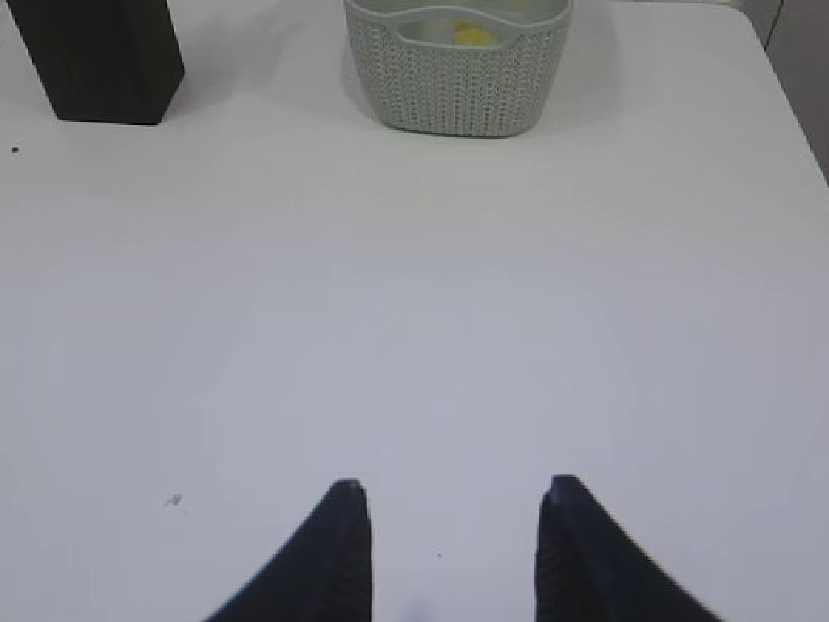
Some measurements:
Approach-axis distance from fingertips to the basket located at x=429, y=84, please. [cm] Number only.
43.2
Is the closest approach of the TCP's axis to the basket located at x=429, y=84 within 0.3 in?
No
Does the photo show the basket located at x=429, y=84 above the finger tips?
Yes
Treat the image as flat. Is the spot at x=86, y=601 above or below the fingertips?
Below
